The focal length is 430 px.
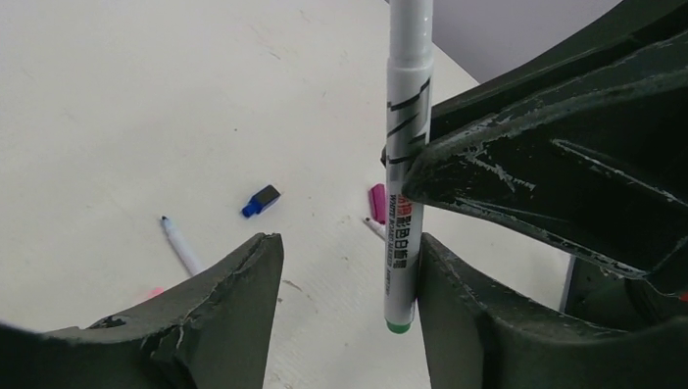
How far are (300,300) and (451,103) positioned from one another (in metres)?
0.24

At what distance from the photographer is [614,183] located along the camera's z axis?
11.3cm

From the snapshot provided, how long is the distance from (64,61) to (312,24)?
0.946ft

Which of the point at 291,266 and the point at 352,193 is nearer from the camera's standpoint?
the point at 291,266

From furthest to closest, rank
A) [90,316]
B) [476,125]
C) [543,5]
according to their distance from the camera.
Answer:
[543,5]
[90,316]
[476,125]

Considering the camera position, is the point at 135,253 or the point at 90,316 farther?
the point at 135,253

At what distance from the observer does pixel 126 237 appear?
11.40 inches

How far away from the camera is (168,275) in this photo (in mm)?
288

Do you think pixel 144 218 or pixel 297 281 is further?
pixel 297 281

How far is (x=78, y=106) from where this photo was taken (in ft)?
1.07

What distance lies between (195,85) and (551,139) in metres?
0.35

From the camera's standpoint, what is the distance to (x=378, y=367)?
1.054 feet

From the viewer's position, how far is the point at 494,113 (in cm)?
10.4

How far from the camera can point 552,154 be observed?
106 millimetres

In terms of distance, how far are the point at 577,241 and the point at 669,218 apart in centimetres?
2.5

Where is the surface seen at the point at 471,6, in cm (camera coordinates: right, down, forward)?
(19.5, -28.7, 64.0)

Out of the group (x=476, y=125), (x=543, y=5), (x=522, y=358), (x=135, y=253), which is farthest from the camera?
(x=543, y=5)

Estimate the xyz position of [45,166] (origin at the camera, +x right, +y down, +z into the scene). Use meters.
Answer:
(-0.204, -0.019, 0.290)

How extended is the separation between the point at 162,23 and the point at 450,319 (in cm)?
42.4

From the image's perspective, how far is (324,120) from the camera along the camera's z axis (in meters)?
0.45

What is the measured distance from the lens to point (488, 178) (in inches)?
4.21

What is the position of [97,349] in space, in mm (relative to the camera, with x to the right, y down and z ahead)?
(-27, 17, 47)

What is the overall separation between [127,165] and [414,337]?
0.26 m
